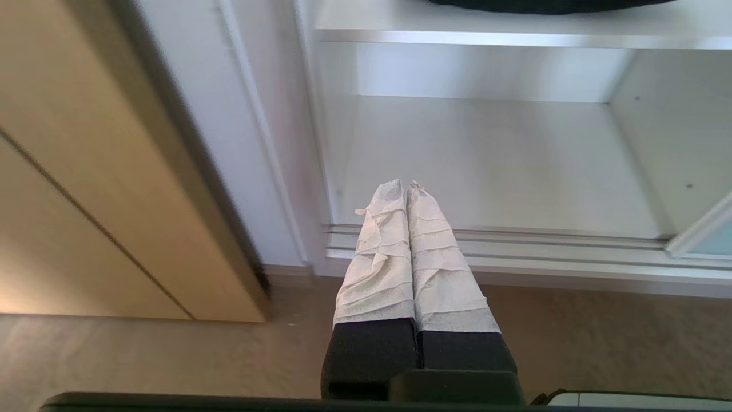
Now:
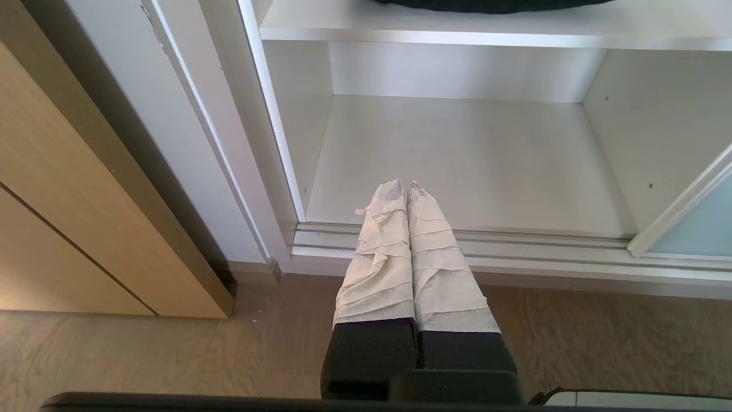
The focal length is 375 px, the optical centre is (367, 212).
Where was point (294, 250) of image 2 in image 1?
[329, 253]
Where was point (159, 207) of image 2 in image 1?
[213, 211]
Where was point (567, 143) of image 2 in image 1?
[597, 143]
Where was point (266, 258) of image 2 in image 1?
[303, 261]
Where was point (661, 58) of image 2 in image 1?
[703, 56]
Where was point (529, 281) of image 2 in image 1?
[566, 282]
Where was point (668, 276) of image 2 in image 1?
[709, 277]
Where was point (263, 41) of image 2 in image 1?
[316, 44]
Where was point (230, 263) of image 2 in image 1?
[266, 266]
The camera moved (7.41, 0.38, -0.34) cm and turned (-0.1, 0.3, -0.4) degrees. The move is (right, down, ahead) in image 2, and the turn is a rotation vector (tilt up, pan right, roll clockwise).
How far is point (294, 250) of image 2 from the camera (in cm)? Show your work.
Same point in image 1: (329, 253)
Lens distortion: small
With the camera's turn undone = (329, 253) rotated by (0.1, -0.3, 0.4) degrees = (327, 252)
Disparity in x = 327 - 294 = 33 px
Pixels from centre = 327 - 367 = -40 px
Depth = (focal length * move right - pixels from centre * move ahead) / disparity = (375 * 7.41 - (-40) * (-0.34)) / 33 = (2778.75 - 13.6) / 33 = 2765.15 / 33 = 83.8 cm
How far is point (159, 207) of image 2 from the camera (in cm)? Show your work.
Same point in image 1: (213, 211)
Lens distortion: small
With the camera's turn undone = (213, 211) rotated by (0.1, -0.3, 0.4) degrees = (211, 209)
Disparity in x = 211 - 159 = 52 px
Pixels from centre = 211 - 367 = -156 px
Depth = (focal length * move right - pixels from centre * move ahead) / disparity = (375 * 7.41 - (-156) * (-0.34)) / 52 = (2778.75 - 53.04) / 52 = 2725.71 / 52 = 52.4 cm
